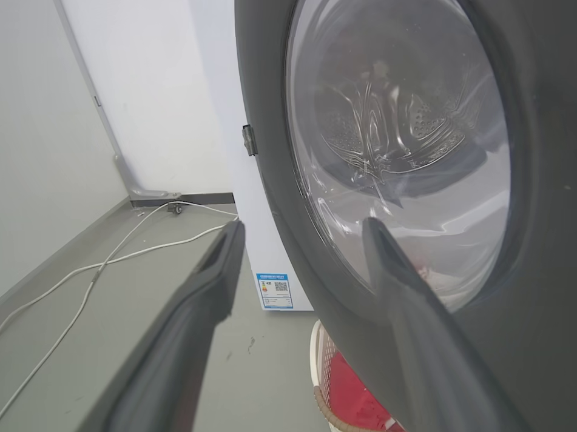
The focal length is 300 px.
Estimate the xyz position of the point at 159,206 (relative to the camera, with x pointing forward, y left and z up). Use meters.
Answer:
(1.316, 0.548, 0.042)

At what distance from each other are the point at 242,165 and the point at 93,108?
913mm

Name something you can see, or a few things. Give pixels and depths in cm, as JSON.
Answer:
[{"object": "side wall", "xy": [3, 149], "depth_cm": 82.6}]

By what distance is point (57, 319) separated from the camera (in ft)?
2.767

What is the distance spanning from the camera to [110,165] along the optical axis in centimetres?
119.3

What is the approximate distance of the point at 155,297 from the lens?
2.825 feet

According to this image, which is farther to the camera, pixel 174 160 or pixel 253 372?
pixel 174 160

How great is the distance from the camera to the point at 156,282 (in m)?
0.915

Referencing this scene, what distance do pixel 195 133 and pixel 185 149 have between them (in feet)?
0.282

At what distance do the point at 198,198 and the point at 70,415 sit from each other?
2.715 ft

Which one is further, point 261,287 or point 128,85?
point 128,85

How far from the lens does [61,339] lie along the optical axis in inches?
30.71

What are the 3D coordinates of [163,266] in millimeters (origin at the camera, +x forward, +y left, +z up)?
(977, 392, -158)

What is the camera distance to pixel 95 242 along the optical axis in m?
1.132

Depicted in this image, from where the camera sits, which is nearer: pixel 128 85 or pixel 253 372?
pixel 253 372

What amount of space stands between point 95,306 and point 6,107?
0.591 meters

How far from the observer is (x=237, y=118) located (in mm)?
469

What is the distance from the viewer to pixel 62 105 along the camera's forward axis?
3.248ft
